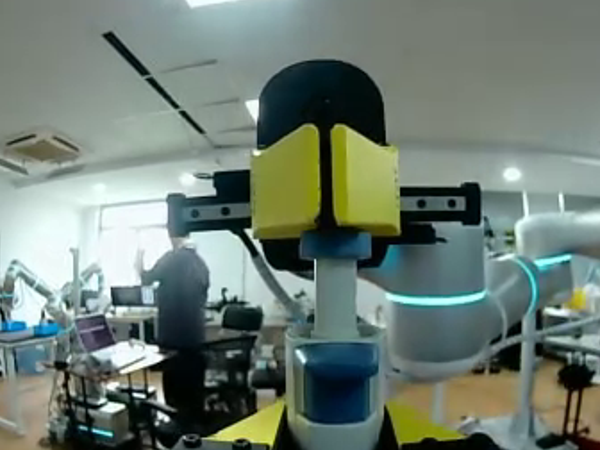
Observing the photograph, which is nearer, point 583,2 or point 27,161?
point 583,2

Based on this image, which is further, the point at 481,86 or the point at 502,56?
the point at 481,86

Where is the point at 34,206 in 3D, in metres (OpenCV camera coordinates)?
(-3.891, -0.377, 4.570)

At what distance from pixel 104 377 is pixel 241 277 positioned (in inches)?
145.21

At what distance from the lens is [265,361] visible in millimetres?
3245

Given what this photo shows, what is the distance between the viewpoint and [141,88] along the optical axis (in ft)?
8.562

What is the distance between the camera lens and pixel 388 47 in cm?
222.2

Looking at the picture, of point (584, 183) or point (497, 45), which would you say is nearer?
point (497, 45)

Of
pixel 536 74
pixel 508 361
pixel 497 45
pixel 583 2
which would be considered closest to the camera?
pixel 583 2

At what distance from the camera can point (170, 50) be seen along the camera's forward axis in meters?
2.180

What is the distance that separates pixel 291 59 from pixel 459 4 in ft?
3.793

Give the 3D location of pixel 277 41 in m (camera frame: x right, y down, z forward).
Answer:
(-0.158, -1.155, 2.193)

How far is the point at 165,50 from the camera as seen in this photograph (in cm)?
216.9

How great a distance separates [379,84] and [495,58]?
90.5 cm

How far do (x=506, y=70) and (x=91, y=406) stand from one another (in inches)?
148.27

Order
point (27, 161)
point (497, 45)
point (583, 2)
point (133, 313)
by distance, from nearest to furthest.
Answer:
point (583, 2)
point (497, 45)
point (27, 161)
point (133, 313)

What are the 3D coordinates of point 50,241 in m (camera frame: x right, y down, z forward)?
(-3.781, 0.155, 4.848)

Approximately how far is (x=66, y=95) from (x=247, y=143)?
1.973 meters

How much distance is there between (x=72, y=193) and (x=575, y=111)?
632.3 cm

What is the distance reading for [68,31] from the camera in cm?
175.0

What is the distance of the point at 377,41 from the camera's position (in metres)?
2.177

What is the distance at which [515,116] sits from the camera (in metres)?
2.999

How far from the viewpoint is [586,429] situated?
187.2cm
